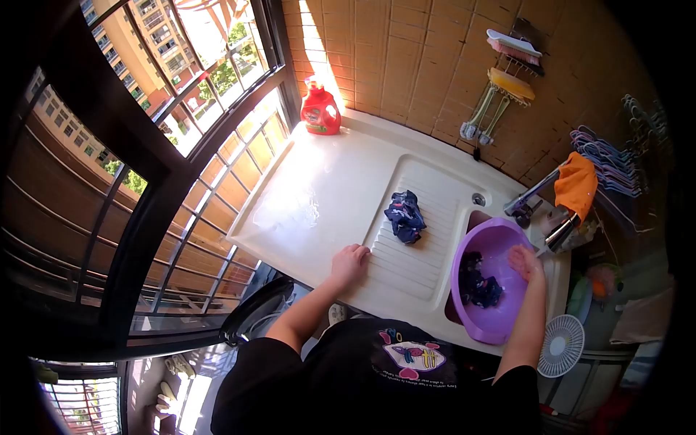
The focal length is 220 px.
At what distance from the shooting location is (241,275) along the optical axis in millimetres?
1827

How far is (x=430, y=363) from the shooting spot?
0.871 feet

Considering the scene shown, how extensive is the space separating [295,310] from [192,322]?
143.6 centimetres

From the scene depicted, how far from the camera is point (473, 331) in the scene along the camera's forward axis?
52.6 cm

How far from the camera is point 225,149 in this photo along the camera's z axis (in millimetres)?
1301

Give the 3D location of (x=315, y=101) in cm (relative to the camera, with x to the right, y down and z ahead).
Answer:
(-9.1, -39.9, 64.8)

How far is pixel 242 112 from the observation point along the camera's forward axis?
580 mm

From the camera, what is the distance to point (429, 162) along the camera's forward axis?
74.3 cm

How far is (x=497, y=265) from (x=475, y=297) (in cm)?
16.9

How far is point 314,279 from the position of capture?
0.61 metres

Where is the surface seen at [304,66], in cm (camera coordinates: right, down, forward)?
(-14.0, -56.8, 65.4)

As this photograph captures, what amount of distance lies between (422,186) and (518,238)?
41.6 cm

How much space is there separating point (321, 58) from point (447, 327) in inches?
36.39

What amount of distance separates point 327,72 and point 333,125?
202 millimetres

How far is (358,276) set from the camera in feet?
1.89

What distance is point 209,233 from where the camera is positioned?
156.8 cm

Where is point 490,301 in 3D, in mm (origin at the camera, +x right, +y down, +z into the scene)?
(563, 299, 678)
